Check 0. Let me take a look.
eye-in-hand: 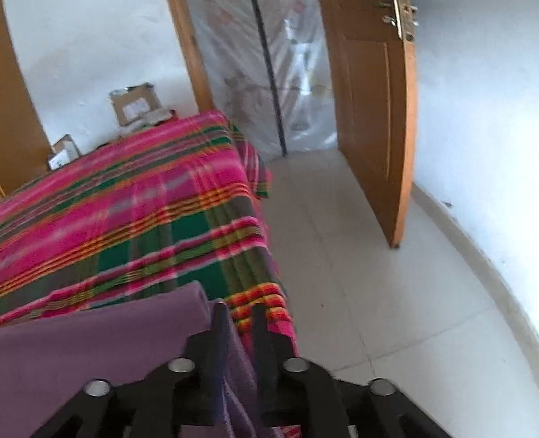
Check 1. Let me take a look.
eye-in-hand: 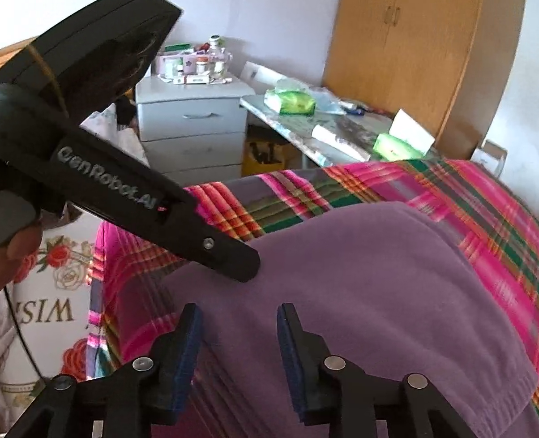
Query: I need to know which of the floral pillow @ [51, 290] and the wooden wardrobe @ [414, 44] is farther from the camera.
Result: wooden wardrobe
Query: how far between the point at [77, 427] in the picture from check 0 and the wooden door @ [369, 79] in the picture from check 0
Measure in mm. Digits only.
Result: 1225
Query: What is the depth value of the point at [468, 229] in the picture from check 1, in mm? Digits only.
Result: 277
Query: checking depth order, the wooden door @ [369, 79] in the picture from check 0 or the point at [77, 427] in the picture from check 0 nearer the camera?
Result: point at [77, 427] in the picture from check 0
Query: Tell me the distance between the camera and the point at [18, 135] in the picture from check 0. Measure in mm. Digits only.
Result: 955
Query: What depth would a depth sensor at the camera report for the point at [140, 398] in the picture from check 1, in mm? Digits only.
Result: 56
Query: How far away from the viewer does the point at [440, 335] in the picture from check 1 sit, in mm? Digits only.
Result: 134
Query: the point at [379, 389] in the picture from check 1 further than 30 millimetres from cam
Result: yes
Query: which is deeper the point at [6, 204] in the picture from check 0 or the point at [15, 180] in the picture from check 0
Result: point at [15, 180] in the picture from check 0
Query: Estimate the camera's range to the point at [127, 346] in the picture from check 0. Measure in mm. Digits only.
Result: 142
